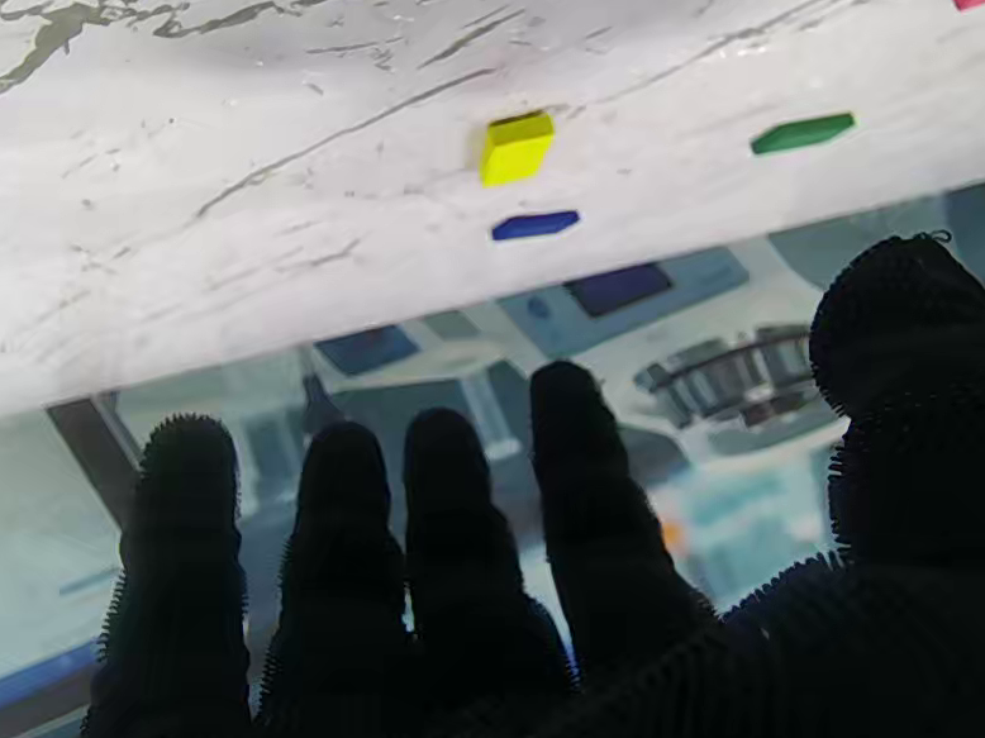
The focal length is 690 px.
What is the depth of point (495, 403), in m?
0.733
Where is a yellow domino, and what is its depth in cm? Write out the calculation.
Position in the image: (514, 146)
Edge pixels: (480, 157), (552, 139)
Size in pixels = sqrt((552 - 480)^2 + (157 - 139)^2) = 74 px
Real size ≈ 2.2 cm
Distance = focal length * real size / size in pixels = 690 * 2.2 / 74 = 20.5 cm
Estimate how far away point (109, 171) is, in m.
0.156
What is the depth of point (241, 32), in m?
0.121
